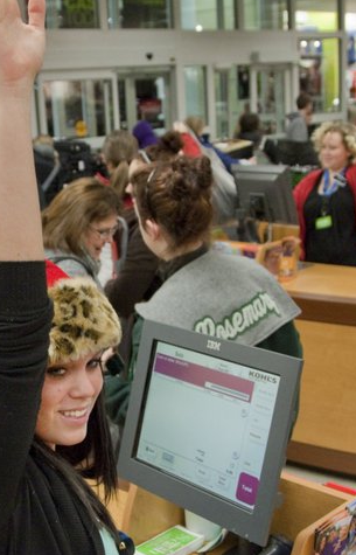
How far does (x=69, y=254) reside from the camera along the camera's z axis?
3.25 metres

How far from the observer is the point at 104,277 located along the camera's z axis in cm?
438

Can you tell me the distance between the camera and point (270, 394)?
1.58 metres

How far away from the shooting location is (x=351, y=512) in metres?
1.67

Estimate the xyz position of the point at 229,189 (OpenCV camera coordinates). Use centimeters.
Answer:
(33, -57, 552)

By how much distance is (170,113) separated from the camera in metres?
11.4

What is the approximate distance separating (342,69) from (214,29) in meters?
3.35

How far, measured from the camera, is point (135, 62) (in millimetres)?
10651

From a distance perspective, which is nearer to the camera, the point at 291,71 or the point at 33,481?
the point at 33,481

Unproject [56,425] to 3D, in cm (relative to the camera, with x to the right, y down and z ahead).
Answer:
(-18, 22, 121)

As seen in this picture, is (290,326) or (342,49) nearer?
(290,326)

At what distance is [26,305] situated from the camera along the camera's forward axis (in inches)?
37.2

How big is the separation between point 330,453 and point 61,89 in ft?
22.5

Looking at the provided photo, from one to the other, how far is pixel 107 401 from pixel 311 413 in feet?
7.34

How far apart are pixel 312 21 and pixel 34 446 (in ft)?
44.7

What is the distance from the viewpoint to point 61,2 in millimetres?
9961

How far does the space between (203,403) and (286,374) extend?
0.23 meters

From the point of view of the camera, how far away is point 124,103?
35.7ft

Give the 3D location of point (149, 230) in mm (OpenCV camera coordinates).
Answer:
(-84, -139, 2516)

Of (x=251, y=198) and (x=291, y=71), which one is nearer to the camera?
(x=251, y=198)

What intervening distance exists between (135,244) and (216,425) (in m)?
2.17

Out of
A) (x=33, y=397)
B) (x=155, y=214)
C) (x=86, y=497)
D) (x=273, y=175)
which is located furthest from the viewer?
(x=273, y=175)

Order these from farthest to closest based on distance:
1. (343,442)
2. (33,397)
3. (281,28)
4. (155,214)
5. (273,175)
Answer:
(281,28), (273,175), (343,442), (155,214), (33,397)
